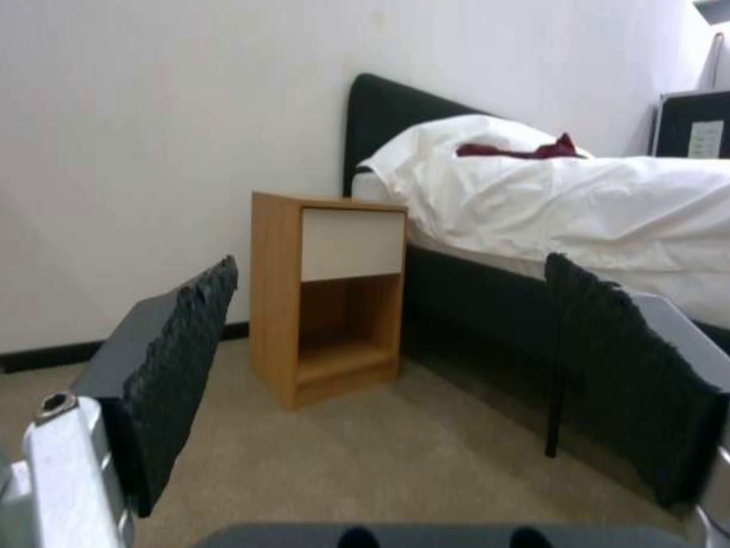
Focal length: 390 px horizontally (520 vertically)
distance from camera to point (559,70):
2.58 m
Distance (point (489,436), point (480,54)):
1.66 m
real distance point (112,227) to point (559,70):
2.67 m
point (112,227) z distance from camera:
1.22 m
